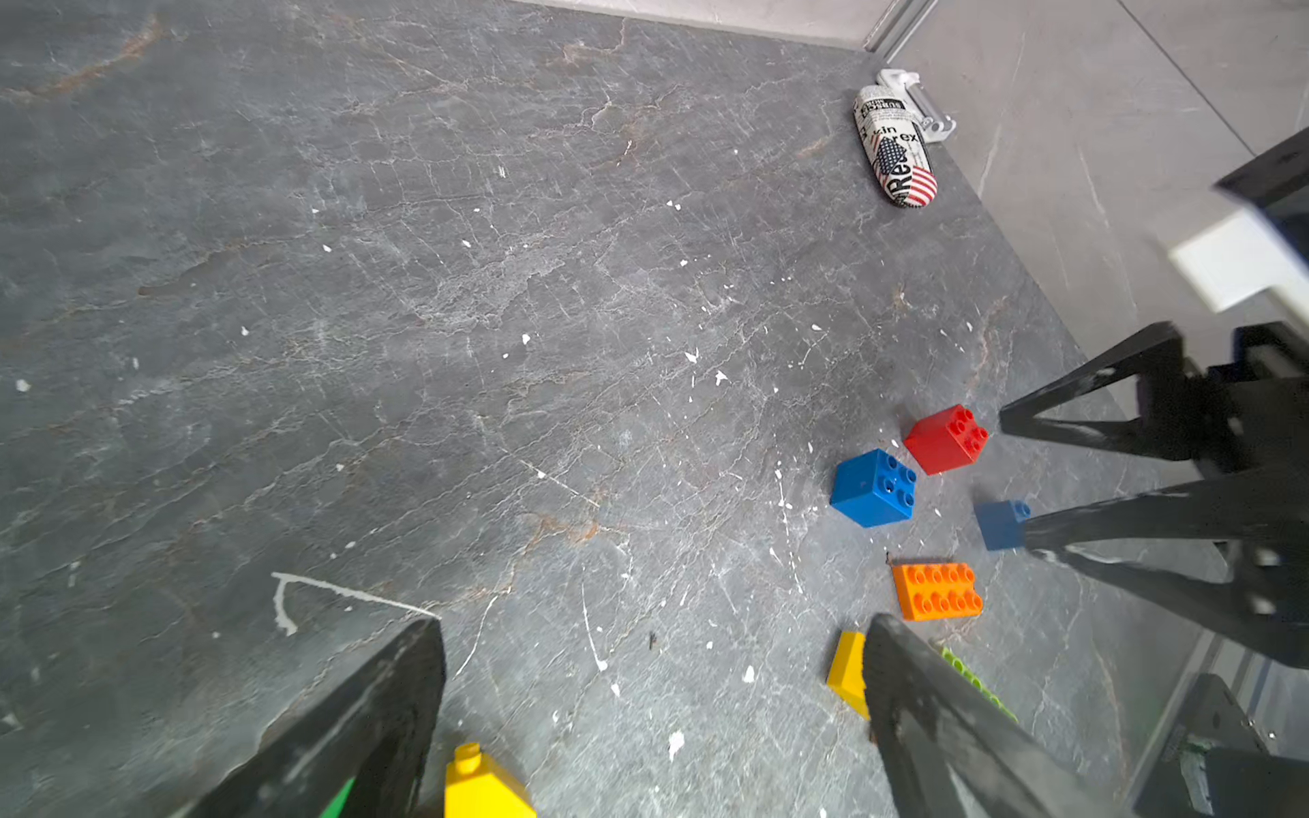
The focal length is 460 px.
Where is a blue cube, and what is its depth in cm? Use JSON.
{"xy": [875, 481], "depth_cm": 28.6}
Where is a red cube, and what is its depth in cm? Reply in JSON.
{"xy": [948, 438], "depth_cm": 33.2}
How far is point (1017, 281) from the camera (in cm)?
53.5
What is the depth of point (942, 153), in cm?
58.8
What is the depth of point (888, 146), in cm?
47.9
